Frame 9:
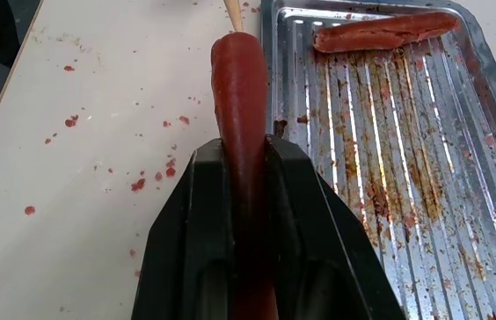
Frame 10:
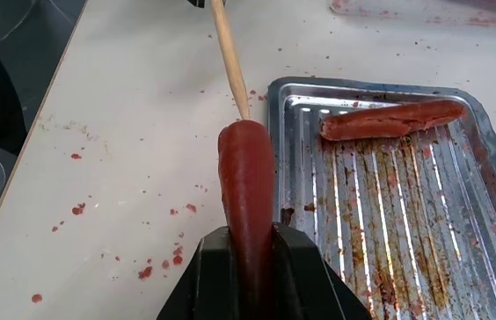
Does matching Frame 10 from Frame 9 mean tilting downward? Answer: no
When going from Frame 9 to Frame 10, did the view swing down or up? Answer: up
